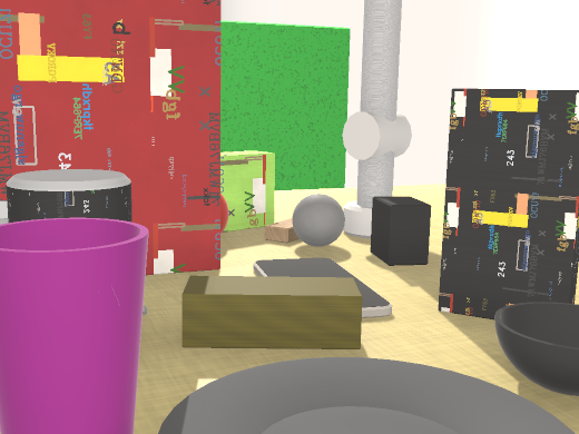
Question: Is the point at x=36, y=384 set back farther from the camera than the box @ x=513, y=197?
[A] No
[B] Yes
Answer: [A]

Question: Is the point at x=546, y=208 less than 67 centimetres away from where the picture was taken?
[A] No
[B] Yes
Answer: [B]

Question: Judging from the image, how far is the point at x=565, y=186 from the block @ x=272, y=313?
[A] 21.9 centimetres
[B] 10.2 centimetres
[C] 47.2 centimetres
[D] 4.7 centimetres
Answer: [A]

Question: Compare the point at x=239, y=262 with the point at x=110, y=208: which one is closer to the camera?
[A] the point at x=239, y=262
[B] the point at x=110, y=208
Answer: [B]

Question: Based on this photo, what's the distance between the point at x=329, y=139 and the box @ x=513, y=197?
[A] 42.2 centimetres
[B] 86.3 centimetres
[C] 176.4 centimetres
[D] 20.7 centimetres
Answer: [C]

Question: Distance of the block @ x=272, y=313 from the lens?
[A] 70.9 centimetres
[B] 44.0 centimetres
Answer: [B]

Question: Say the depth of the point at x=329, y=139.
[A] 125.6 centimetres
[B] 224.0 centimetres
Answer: [B]

